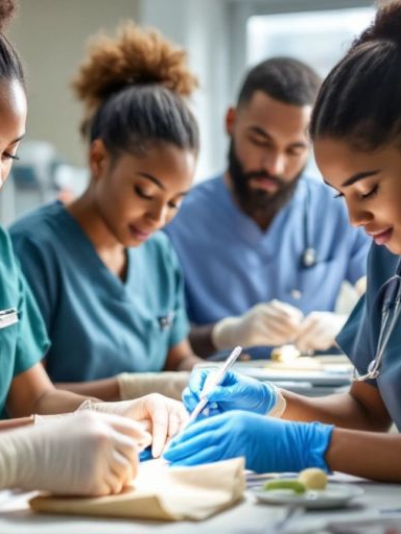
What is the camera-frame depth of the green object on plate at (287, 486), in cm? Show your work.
Opposite edges: (263, 485), (306, 488)
Real size across the view ≈ 5.5 cm
Size in pixels = √((306 − 263)² + (488 − 485)²) = 43 px
Focal length ≈ 1100 px
Depth = focal length × real size / size in pixels = 1100 × 5.5 / 43 = 140.7 cm
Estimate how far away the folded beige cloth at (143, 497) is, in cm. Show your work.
Opposite edges: (28, 501), (243, 494)
Real size across the view ≈ 26.3 cm
Size in pixels = √((243 − 28)² + (501 − 494)²) = 215 px
Depth = focal length × real size / size in pixels = 1100 × 26.3 / 215 = 134.6 cm
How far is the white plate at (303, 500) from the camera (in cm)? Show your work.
Opposite edges: (257, 501), (363, 492)
Real size across the view ≈ 13.2 cm
Size in pixels = √((363 − 257)² + (501 − 492)²) = 106 px
Depth = focal length × real size / size in pixels = 1100 × 13.2 / 106 = 137.0 cm
